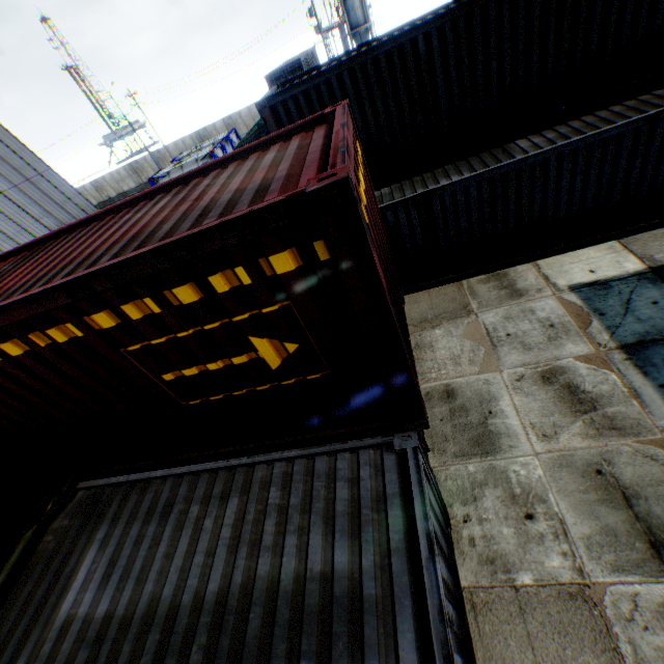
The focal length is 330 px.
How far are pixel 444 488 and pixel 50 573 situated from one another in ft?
20.3

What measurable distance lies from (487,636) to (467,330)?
6.00 meters

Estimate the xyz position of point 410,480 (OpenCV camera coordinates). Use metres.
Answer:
(0.87, 1.66, 3.70)

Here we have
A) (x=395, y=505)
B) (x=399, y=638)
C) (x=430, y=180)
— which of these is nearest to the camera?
(x=399, y=638)

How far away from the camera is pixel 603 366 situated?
671 cm

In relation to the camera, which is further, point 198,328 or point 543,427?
point 543,427

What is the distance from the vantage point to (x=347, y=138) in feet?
8.92

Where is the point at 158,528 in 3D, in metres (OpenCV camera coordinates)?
(-2.31, 2.62, 4.42)

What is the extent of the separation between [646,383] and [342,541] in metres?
6.50

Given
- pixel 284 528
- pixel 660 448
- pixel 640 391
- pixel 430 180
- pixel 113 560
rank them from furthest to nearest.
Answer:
pixel 430 180, pixel 640 391, pixel 660 448, pixel 113 560, pixel 284 528

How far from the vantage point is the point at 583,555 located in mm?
4891

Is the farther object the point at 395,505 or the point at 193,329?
the point at 395,505

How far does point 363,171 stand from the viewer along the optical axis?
3791 mm

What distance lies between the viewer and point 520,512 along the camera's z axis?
553 cm

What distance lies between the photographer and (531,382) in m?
7.02

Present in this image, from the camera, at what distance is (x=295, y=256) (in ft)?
8.13

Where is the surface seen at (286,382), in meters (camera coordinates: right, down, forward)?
(-0.47, 0.53, 3.49)

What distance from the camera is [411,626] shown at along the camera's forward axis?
2842 mm

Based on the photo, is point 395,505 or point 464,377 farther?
point 464,377

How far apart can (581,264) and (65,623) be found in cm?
1214

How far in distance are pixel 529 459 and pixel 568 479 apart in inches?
24.0

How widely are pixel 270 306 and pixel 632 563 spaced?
6154 millimetres

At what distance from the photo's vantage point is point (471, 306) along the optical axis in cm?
915
